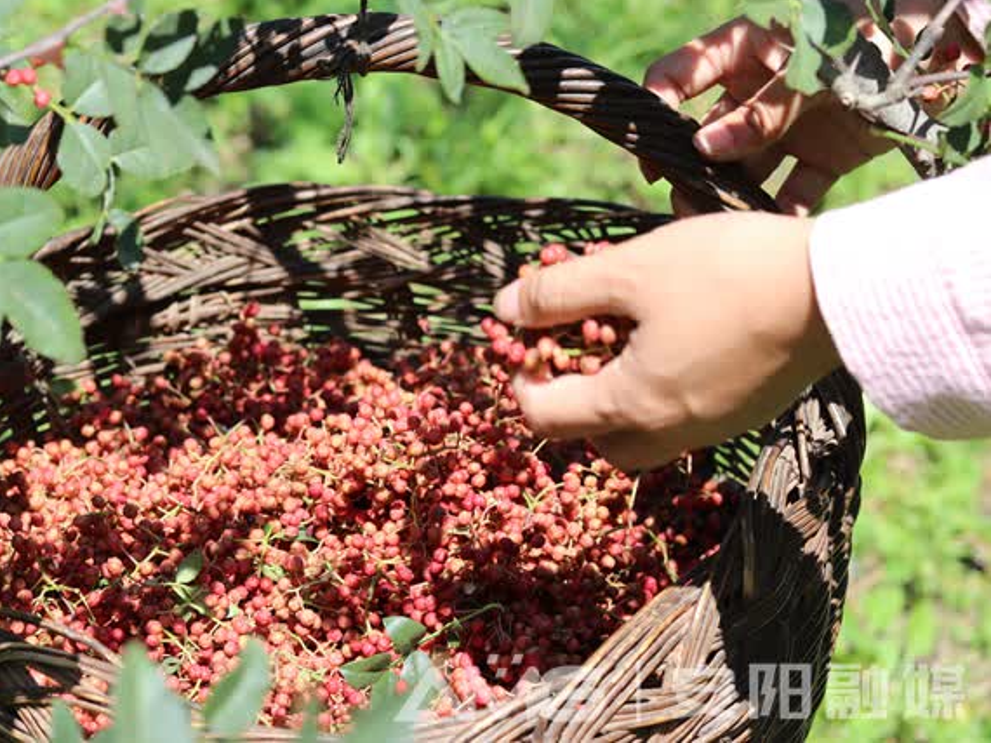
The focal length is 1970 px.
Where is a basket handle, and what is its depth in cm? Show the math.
Location: (397, 54)
Endpoints: (14, 145), (772, 200)
Size in the image = √((772 - 14)² + (200 - 145)²) = 760 px
Actual size ≈ 27.0 cm
Depth = focal length × actual size / size in the image = 1970 × 27.0 / 760 = 70.0 cm
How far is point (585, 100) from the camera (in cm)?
70.3
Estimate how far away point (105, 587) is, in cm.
72.9
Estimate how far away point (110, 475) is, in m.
0.76
